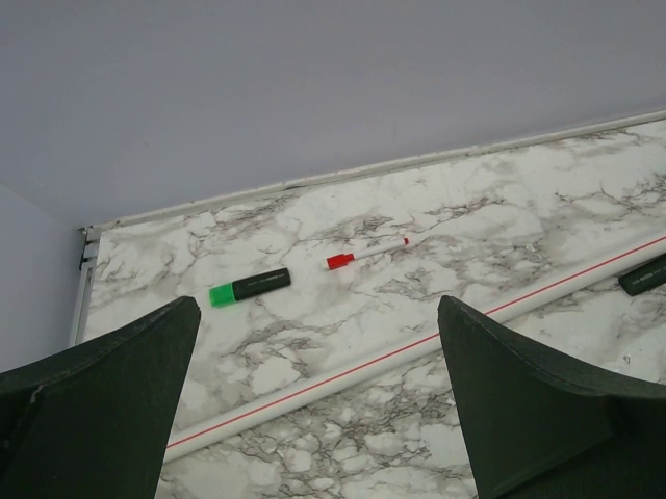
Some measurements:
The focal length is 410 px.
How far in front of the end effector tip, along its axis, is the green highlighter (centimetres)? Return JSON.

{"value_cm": 21.7}

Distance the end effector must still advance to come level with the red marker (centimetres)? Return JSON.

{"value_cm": 24.4}

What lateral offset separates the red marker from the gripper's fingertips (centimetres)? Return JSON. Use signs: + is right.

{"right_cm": 1.6}

